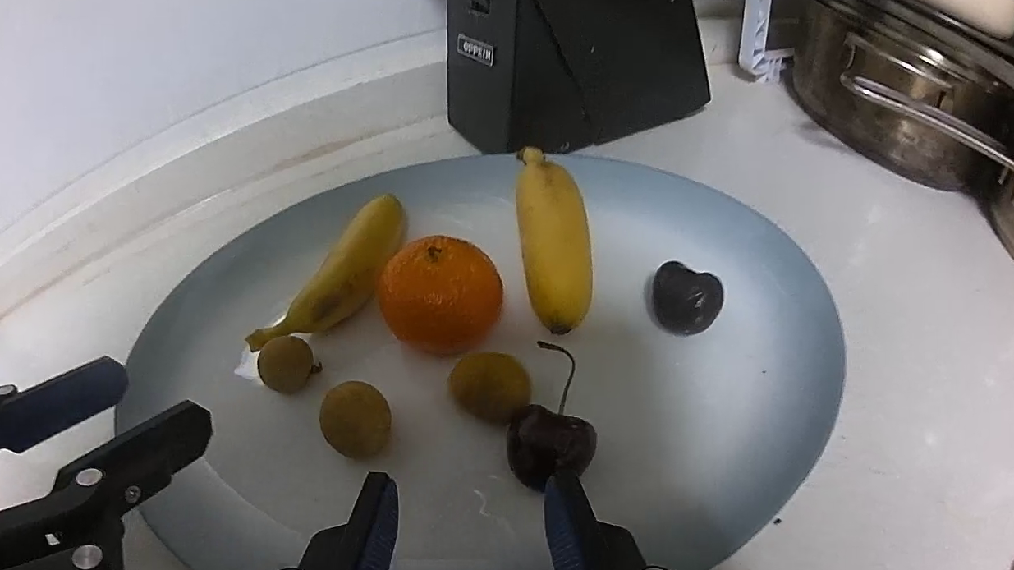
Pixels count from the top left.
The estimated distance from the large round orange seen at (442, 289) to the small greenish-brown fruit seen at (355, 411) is 0.05 metres.
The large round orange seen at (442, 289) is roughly 0.05 metres across.
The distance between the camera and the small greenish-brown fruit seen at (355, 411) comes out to 0.17 metres.
